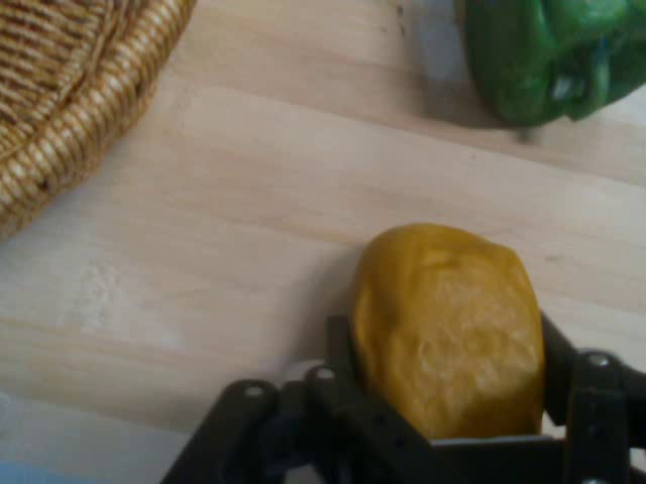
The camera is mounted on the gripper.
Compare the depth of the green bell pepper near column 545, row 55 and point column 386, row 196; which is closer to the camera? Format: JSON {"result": "green bell pepper near column 545, row 55"}
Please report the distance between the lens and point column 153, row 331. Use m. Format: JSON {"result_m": 0.212}
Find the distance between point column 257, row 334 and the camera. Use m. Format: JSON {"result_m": 0.215}
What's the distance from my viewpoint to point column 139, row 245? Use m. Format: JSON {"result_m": 0.218}
